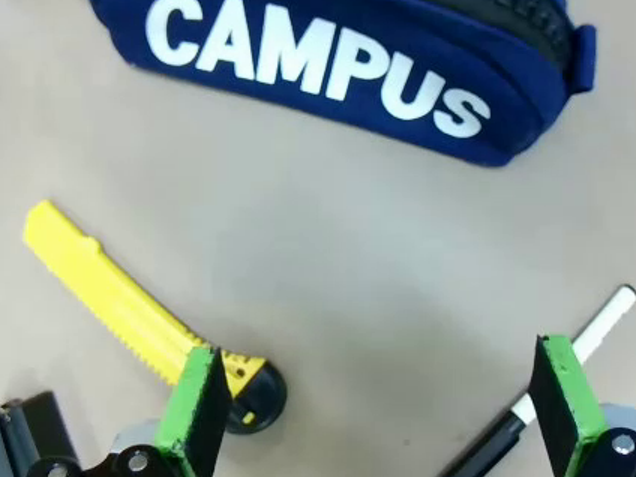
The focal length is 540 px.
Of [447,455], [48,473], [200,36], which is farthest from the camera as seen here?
[447,455]

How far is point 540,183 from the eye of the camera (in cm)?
25.7

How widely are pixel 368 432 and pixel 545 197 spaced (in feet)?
0.47

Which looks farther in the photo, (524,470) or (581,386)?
(524,470)

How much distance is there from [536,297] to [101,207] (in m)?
0.21

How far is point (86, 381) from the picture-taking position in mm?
238

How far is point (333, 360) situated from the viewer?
0.25 metres

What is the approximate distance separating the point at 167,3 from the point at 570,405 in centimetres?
20.1

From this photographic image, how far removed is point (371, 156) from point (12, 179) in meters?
0.18

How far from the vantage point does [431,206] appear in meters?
0.25

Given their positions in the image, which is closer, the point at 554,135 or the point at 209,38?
the point at 209,38

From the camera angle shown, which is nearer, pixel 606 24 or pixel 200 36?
pixel 200 36

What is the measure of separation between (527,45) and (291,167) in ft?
0.39

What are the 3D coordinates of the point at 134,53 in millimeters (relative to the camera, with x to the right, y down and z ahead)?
(-84, -83, 230)

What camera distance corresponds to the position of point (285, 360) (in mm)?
245

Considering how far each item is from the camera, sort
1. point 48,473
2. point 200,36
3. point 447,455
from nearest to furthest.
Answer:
point 48,473
point 200,36
point 447,455

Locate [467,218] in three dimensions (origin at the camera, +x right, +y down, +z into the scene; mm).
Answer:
(71, -9, 254)

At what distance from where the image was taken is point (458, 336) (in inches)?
9.86

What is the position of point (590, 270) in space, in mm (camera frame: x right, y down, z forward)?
(139, 18, 257)

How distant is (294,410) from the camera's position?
0.24 m

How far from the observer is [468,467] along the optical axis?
0.791ft

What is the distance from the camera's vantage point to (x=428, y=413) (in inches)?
9.75

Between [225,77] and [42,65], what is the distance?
0.10 m
